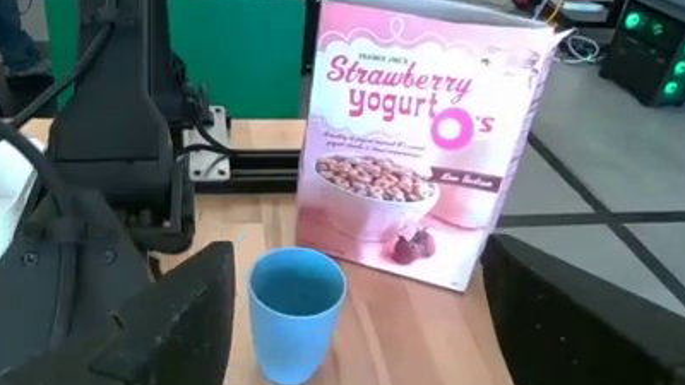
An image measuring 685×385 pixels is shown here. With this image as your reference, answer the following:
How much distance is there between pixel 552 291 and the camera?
83 millimetres

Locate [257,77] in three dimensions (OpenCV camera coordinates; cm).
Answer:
(-31.1, -41.7, 199.9)

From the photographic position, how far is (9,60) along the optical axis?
247.1 cm

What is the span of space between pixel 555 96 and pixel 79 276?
3499mm

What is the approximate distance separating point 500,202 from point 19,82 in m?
2.655

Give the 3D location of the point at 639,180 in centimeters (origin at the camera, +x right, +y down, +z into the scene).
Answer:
(134.8, -5.6, 265.1)

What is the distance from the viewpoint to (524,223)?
224.8 centimetres

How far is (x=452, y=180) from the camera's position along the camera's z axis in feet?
1.790

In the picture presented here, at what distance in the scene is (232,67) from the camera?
1.968 m

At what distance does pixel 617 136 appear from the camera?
3033mm

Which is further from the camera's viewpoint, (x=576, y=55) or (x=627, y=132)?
(x=576, y=55)

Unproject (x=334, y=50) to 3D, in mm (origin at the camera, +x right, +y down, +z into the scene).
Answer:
(-8, -128, 500)

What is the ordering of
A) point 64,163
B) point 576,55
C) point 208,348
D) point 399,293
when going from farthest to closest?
point 576,55, point 399,293, point 64,163, point 208,348

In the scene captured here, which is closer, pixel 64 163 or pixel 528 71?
pixel 64 163

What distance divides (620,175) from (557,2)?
96.36 inches

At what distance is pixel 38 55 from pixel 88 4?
2.688m

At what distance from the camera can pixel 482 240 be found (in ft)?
1.879

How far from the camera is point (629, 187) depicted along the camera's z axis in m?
2.580

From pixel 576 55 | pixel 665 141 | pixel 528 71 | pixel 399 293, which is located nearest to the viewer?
pixel 528 71

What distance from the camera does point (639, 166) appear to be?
2.764 m

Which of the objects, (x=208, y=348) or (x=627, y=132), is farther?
(x=627, y=132)

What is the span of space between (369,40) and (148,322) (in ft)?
1.470

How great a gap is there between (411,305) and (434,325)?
0.032 metres
